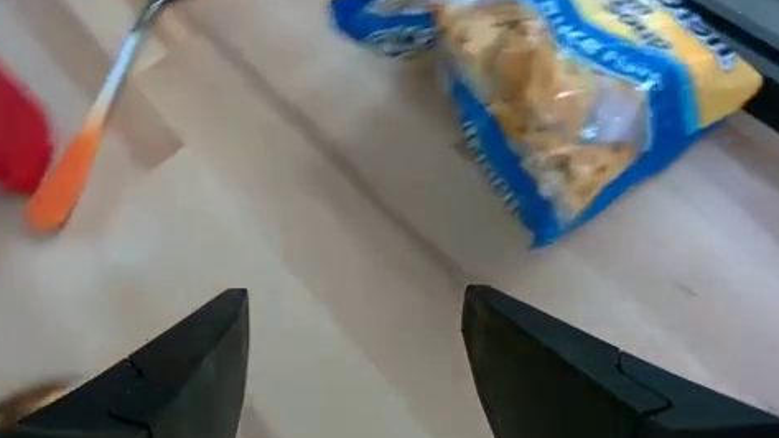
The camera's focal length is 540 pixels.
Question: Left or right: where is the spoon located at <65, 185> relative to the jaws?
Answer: left

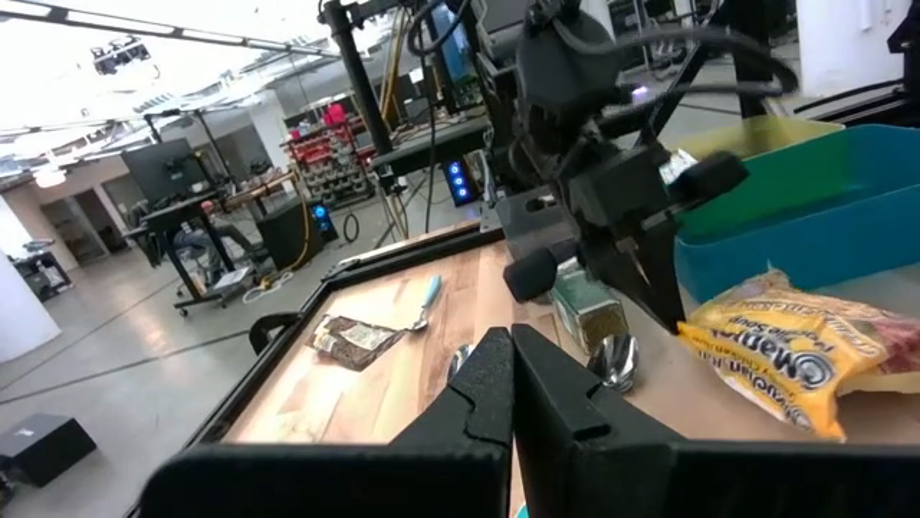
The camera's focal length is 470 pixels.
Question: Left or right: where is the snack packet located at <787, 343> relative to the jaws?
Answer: right

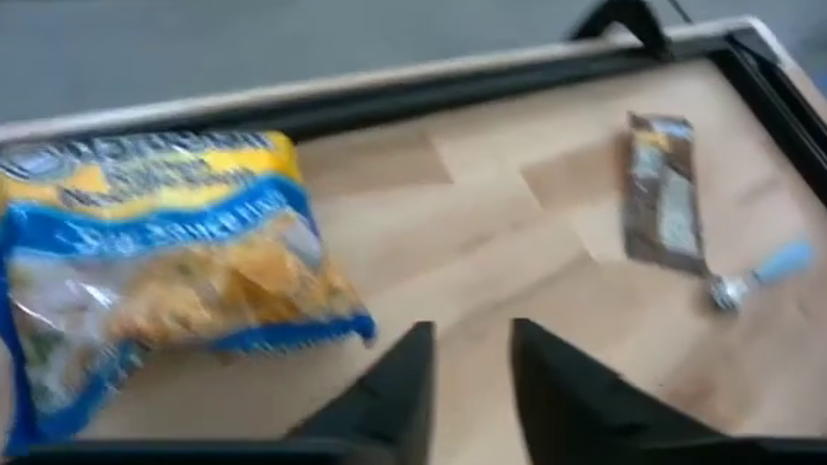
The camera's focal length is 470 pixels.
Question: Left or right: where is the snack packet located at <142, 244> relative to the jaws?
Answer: left

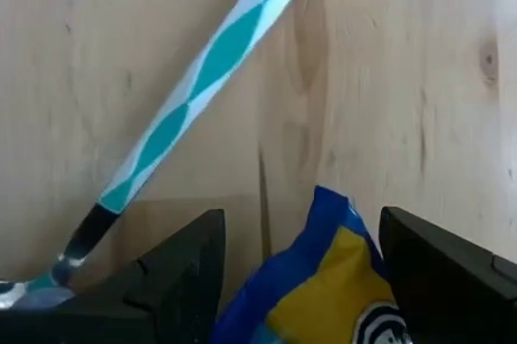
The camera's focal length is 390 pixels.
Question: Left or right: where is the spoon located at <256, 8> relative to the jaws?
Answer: left

